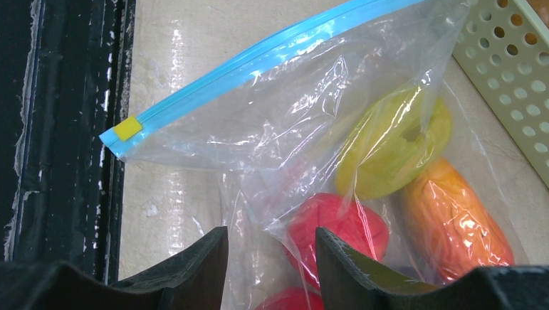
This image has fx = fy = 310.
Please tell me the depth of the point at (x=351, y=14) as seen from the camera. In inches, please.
The camera is 6.5 inches from the point at (x=351, y=14).

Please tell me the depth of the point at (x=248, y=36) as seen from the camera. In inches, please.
The camera is 10.3 inches from the point at (x=248, y=36).

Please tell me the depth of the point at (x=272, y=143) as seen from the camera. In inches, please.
The camera is 9.8 inches from the point at (x=272, y=143).

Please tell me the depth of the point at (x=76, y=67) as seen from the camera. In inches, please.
The camera is 10.0 inches from the point at (x=76, y=67).

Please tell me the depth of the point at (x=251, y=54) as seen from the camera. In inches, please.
The camera is 6.3 inches from the point at (x=251, y=54).

